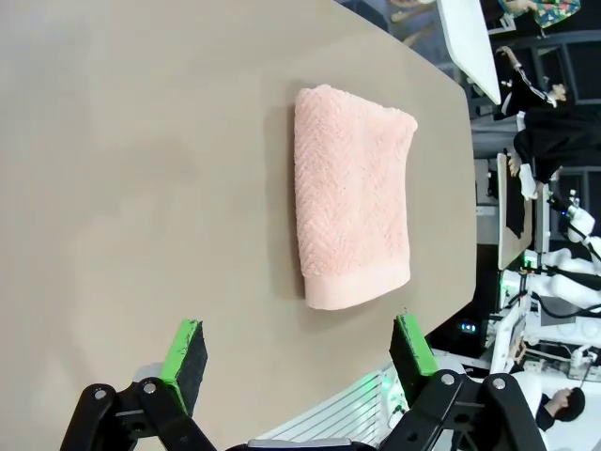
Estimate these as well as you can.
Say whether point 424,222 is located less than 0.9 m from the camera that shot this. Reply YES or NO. YES.
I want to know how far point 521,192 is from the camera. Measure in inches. 74.9 in.
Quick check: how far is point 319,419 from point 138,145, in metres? 0.639 m.
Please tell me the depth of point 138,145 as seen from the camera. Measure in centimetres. 26.6 cm.
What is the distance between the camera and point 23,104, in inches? 7.5 in.
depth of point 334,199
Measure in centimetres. 36.4 cm.
